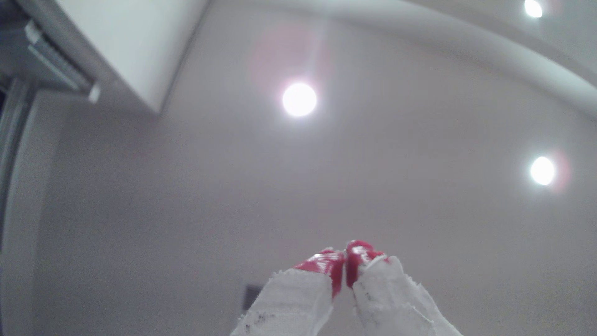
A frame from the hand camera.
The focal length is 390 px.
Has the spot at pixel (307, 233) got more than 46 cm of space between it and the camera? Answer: yes
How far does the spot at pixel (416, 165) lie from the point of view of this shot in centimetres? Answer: 78.9 cm
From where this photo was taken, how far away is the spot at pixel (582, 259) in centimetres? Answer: 78.6 cm
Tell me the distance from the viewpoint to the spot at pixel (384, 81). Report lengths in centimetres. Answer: 81.8 cm
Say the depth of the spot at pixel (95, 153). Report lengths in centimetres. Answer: 75.1 cm
